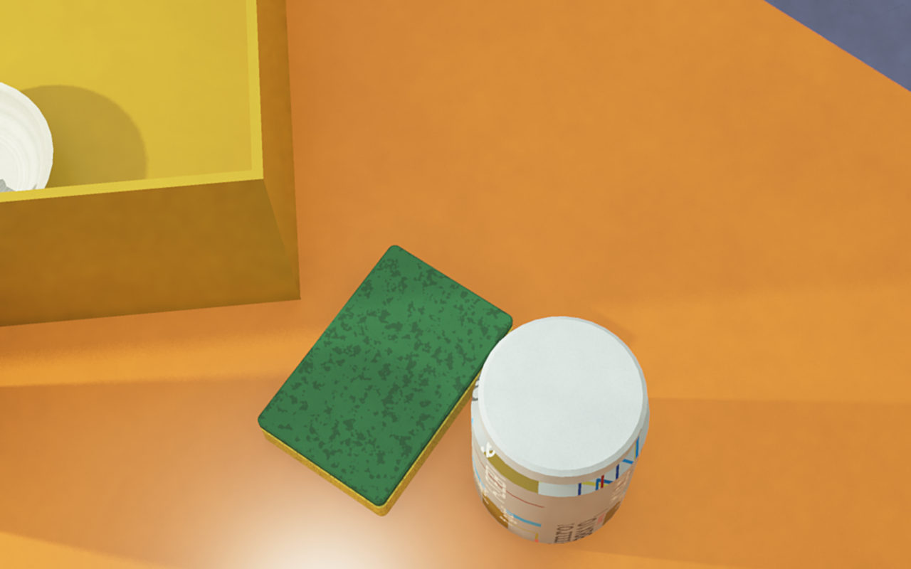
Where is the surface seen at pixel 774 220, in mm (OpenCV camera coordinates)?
(152, -31, 656)

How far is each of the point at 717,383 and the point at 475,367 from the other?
0.112 m

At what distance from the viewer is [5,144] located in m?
0.672

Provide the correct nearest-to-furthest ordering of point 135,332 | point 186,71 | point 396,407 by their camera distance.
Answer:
point 396,407, point 135,332, point 186,71

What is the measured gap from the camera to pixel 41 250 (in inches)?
22.58

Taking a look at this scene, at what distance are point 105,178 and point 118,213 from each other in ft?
0.415

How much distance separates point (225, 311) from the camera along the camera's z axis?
2.108ft

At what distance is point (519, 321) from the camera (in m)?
0.638

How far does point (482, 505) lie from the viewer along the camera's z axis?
603 mm

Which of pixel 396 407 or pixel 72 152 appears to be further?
pixel 72 152

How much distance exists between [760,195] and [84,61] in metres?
0.342

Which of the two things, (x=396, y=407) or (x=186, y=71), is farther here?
(x=186, y=71)

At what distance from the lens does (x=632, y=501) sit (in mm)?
603

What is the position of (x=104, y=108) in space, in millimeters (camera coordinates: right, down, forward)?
(-174, -87, 684)

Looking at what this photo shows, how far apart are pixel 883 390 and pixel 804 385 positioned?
35mm

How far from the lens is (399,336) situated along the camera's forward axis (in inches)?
24.01

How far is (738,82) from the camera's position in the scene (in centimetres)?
68.7
